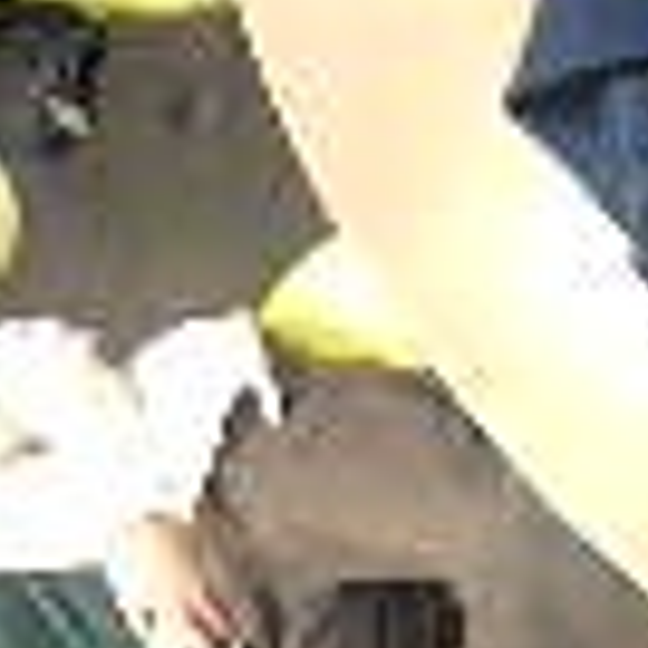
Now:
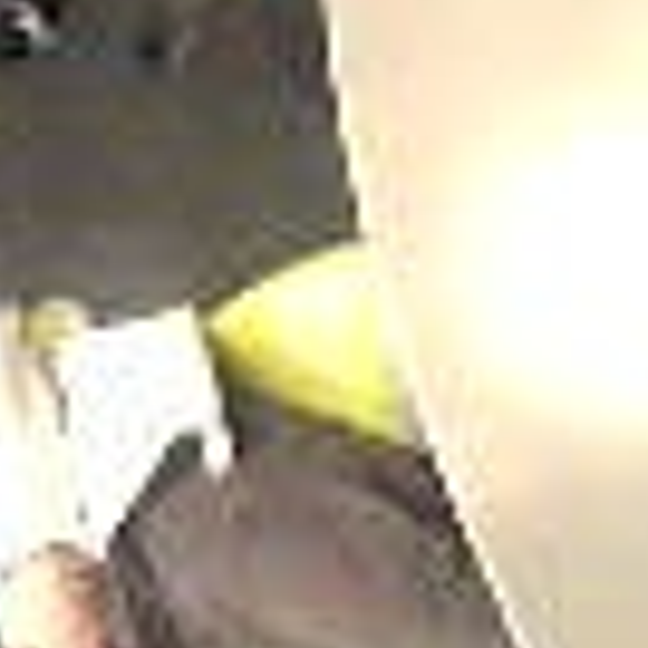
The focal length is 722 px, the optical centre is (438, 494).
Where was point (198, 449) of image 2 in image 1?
[255, 404]
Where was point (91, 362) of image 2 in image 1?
[158, 356]
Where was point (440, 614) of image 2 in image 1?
[476, 484]
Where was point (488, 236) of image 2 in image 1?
[361, 113]
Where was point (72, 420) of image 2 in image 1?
[149, 408]
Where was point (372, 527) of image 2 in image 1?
[401, 425]
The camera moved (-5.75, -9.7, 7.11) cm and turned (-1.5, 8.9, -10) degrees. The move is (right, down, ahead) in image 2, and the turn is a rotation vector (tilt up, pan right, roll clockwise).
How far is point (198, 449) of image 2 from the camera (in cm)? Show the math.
Match in image 1: (255, 404)
Lens distortion: too large to triangulate
Depth by eye ≈ 53.2 cm
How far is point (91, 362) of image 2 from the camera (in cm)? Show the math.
Match in image 1: (158, 356)
Lens distortion: too large to triangulate
Depth by eye ≈ 59.4 cm
